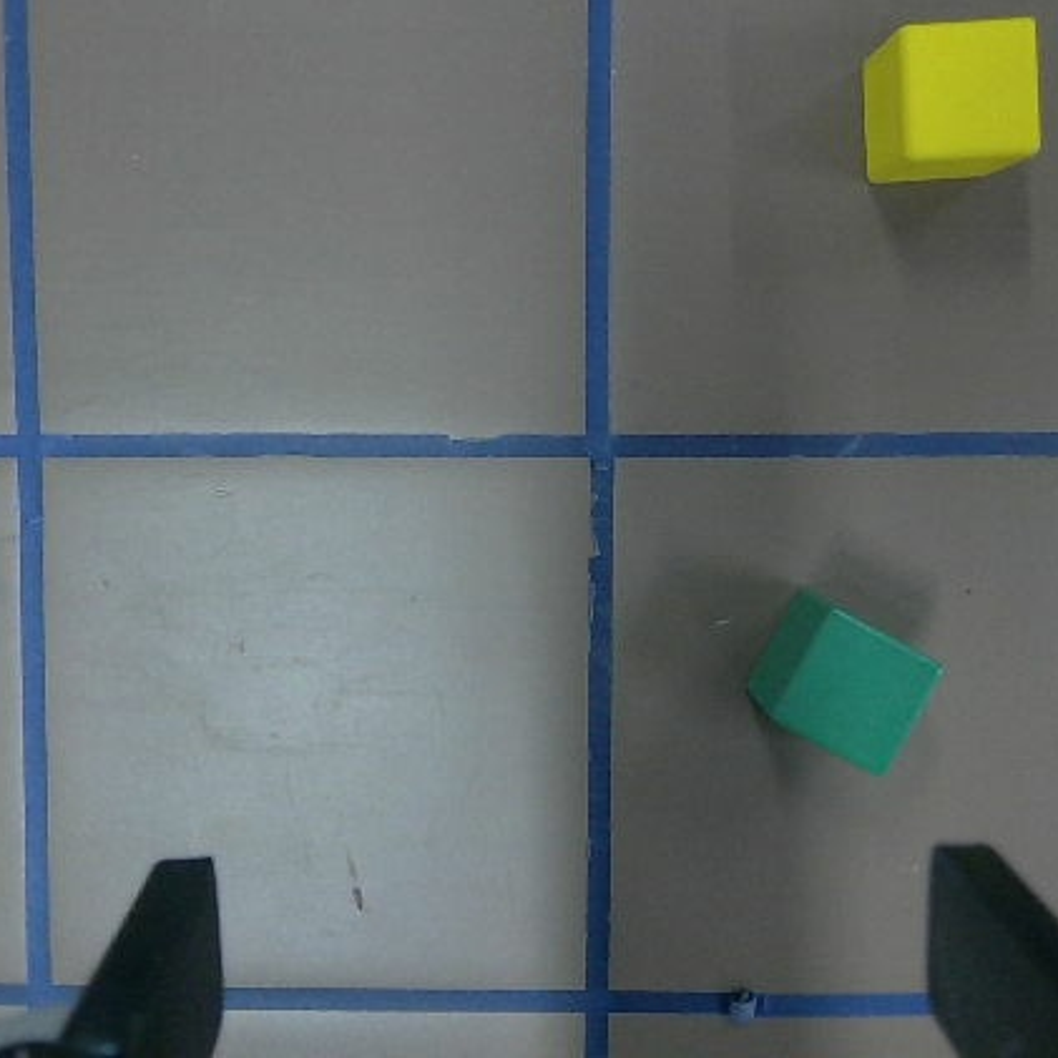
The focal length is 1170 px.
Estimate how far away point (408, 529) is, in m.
0.488
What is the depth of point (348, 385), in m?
0.485
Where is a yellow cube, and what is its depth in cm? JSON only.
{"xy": [951, 89], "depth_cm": 42.4}
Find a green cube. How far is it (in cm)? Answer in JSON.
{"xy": [838, 682], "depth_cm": 43.6}
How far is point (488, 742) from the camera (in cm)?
49.3
